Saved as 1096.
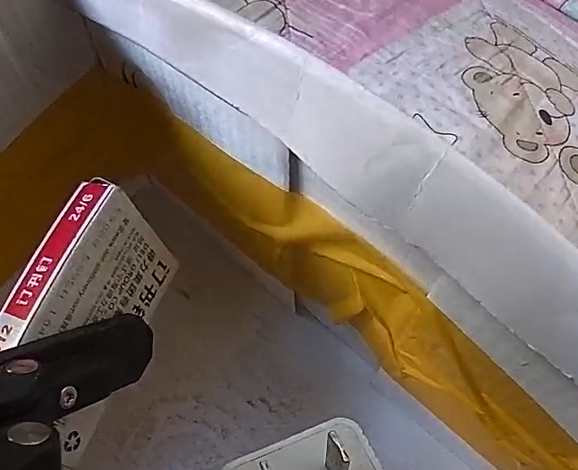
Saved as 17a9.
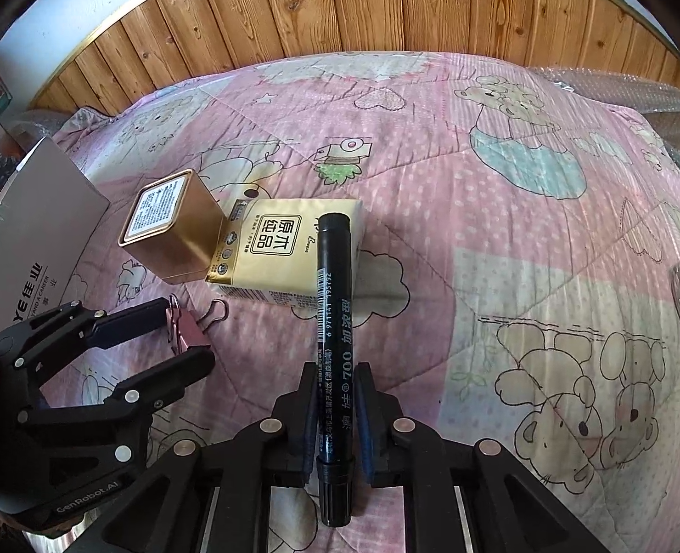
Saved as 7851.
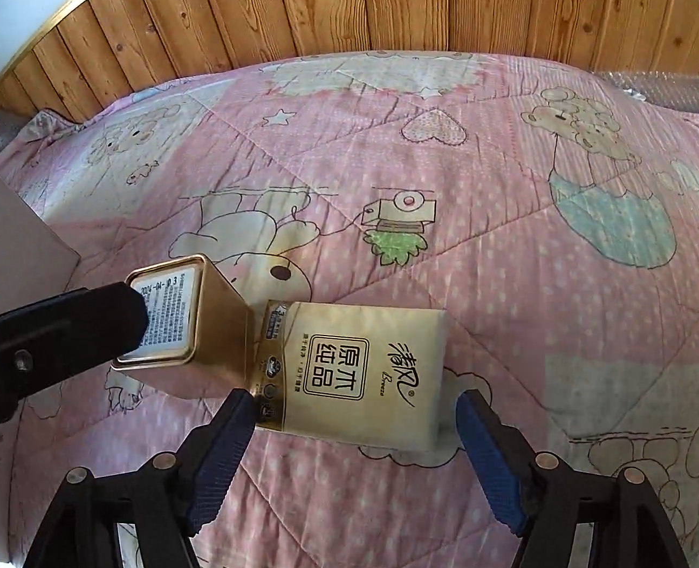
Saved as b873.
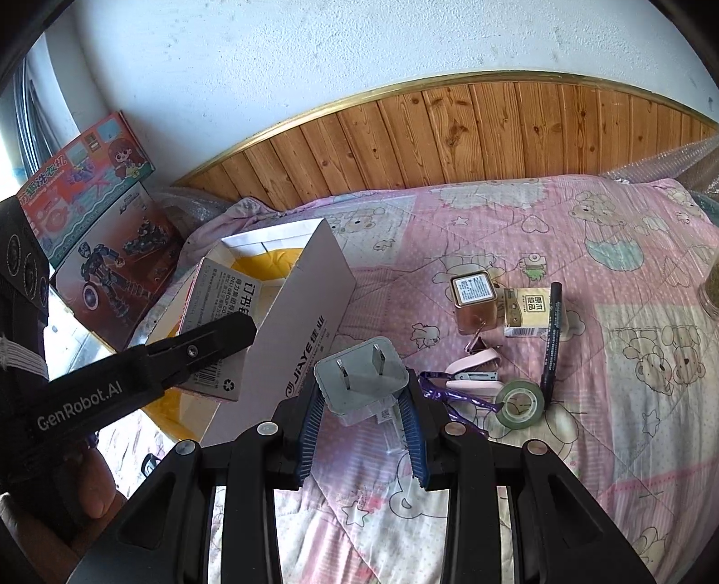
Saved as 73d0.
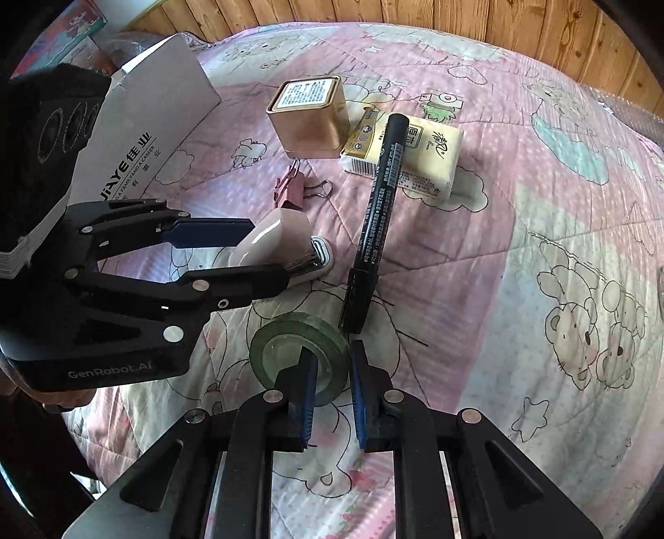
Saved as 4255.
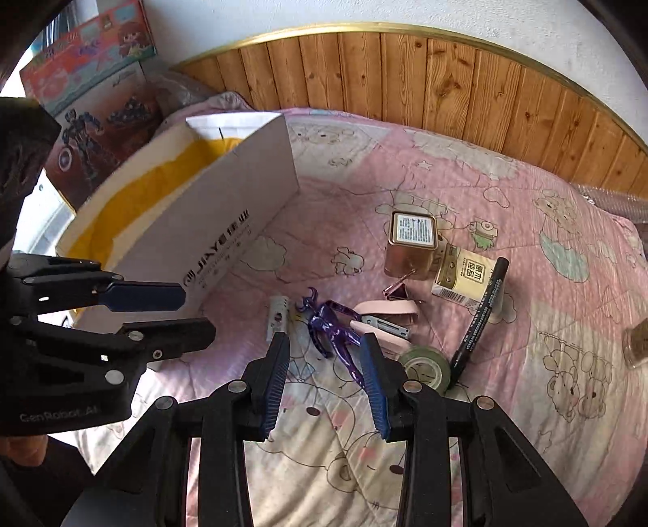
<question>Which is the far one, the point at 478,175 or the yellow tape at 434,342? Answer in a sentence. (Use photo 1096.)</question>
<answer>From the camera's viewpoint, the farther of the point at 478,175 and the yellow tape at 434,342 is the yellow tape at 434,342.</answer>
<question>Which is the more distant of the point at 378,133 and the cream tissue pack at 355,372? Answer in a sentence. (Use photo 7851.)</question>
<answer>Depth comparison of the point at 378,133 and the cream tissue pack at 355,372: the farther is the point at 378,133.</answer>
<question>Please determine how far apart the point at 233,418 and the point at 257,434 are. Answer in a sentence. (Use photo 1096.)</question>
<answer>The estimated distance from the point at 257,434 to the point at 233,418 is 0.4 inches.</answer>
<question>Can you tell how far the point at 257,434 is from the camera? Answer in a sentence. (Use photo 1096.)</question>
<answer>The depth of the point at 257,434 is 6.7 inches.</answer>
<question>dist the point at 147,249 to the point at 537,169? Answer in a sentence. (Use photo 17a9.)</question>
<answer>The estimated distance from the point at 537,169 to the point at 147,249 is 10.7 inches.</answer>
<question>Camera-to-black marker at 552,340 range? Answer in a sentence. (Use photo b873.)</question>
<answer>Measured from the camera, the black marker at 552,340 is 8.8 inches away.</answer>
